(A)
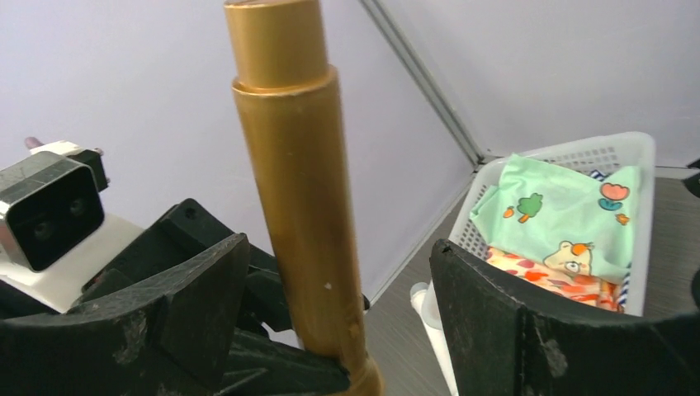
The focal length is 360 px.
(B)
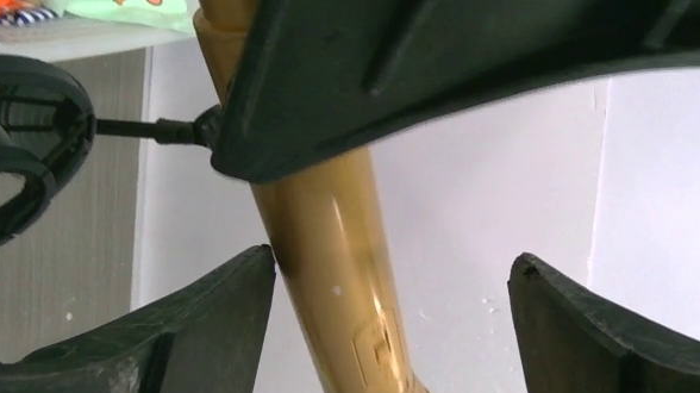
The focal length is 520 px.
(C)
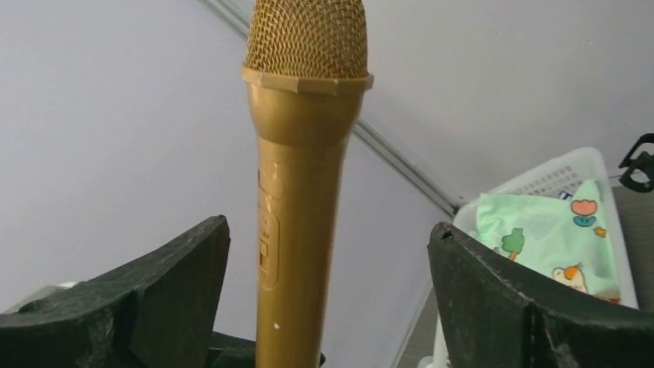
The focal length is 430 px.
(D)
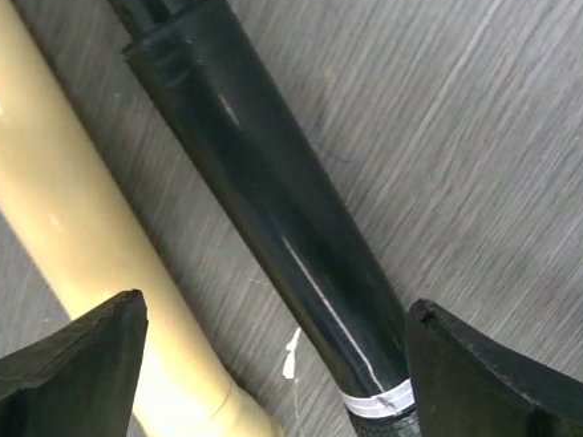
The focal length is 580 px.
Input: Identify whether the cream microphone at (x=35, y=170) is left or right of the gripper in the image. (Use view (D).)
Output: Left.
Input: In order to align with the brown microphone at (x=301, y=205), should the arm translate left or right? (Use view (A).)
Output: Left.
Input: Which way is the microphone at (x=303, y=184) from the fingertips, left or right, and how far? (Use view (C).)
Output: Left 0.9 cm.
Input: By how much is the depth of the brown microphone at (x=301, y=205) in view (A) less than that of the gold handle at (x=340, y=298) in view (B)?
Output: 3.4 cm.
